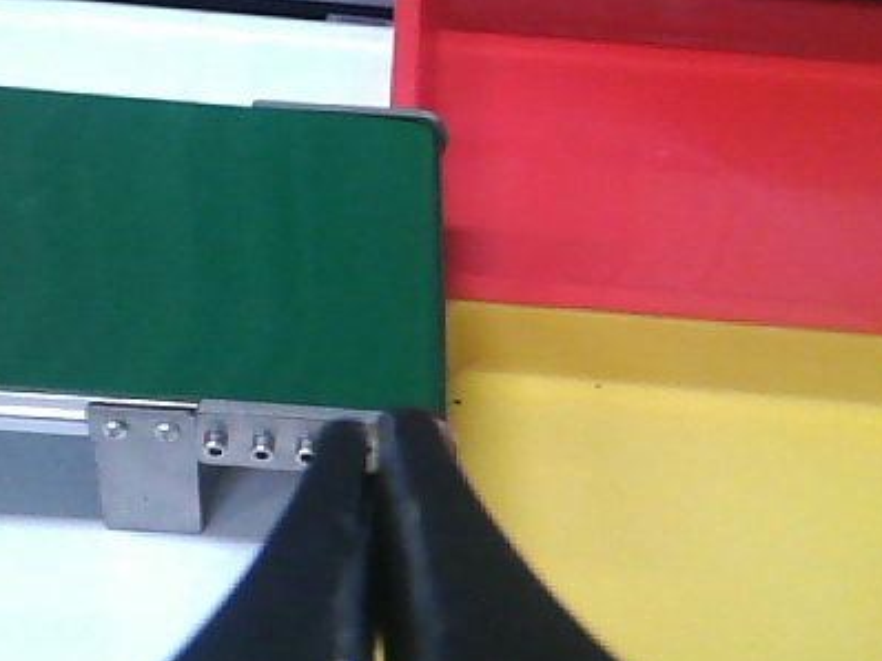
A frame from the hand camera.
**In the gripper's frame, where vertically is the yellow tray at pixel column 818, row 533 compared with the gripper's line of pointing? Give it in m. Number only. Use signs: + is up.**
-0.177

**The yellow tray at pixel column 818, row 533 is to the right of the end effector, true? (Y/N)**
Y

